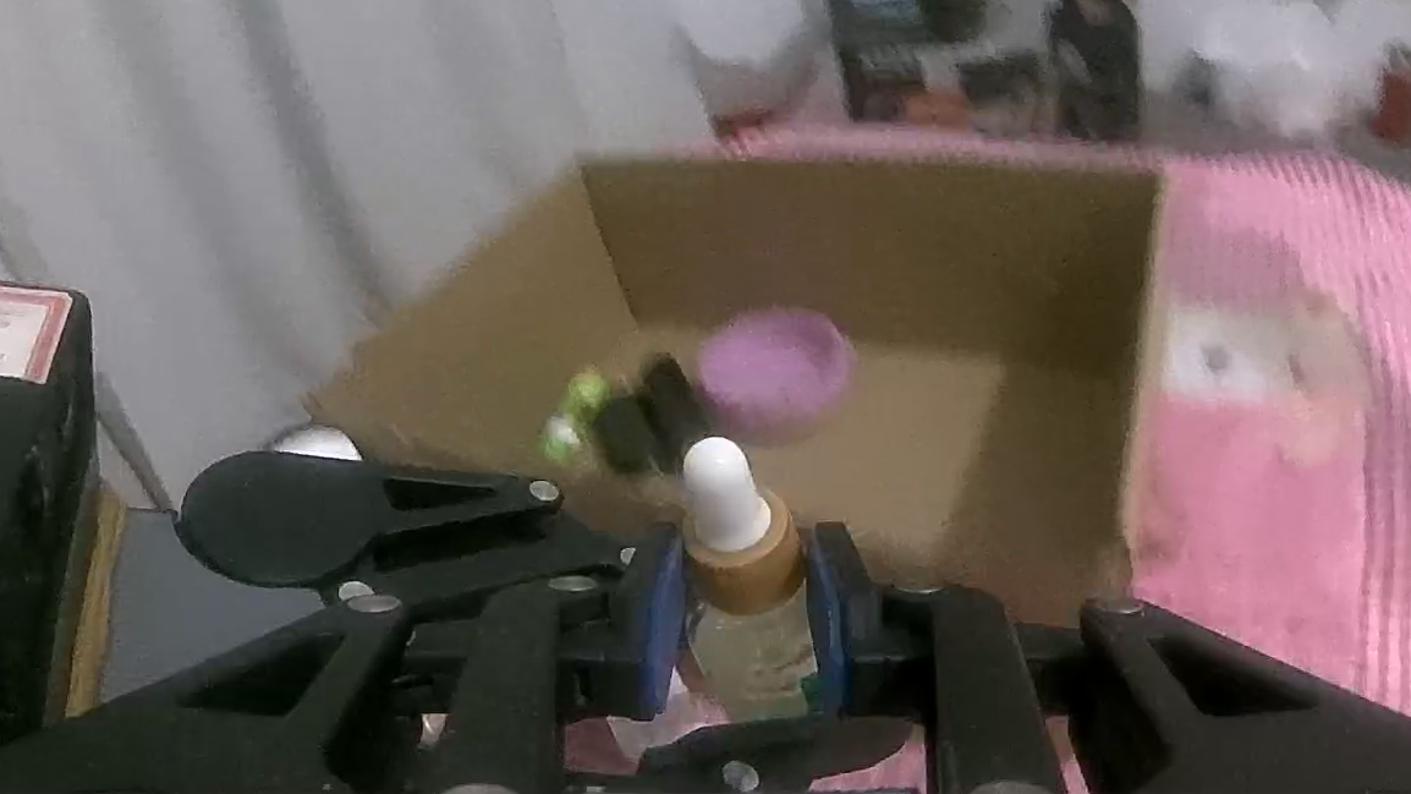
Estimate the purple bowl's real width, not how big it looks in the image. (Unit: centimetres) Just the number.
7.7
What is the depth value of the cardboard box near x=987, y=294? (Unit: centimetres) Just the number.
42.5
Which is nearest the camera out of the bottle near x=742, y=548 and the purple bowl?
bottle
